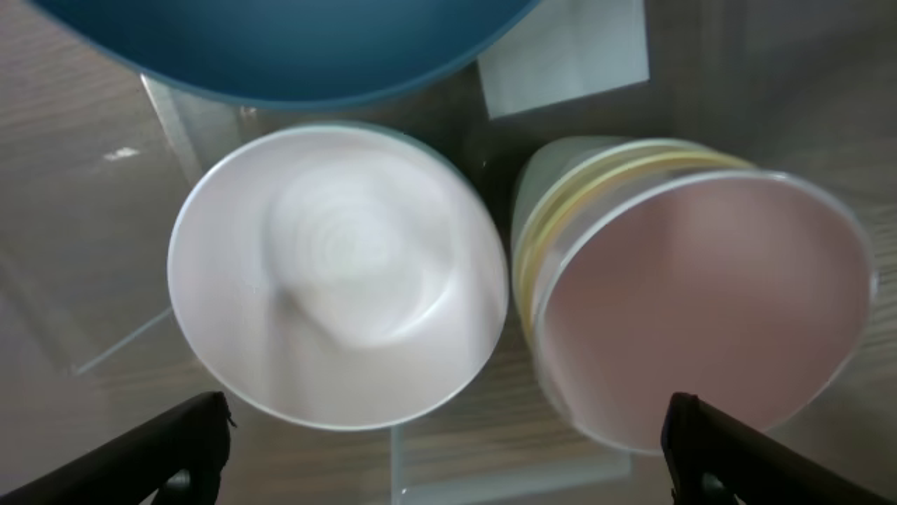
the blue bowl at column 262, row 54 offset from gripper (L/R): left by 73 mm
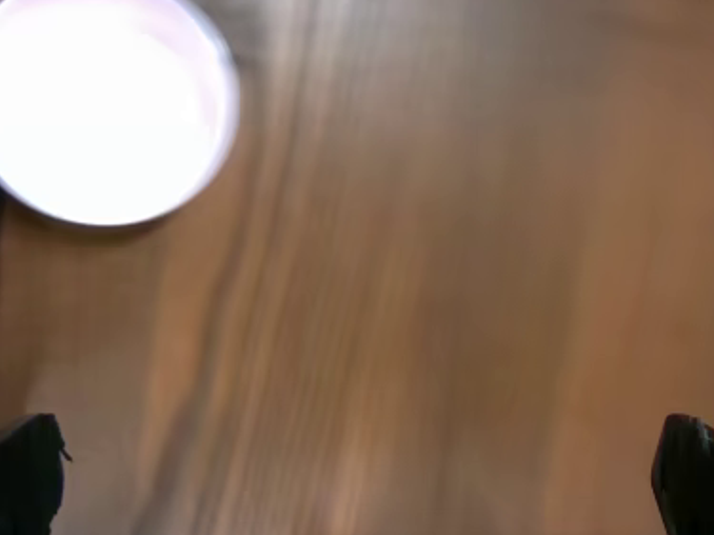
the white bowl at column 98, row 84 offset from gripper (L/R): left by 144 mm
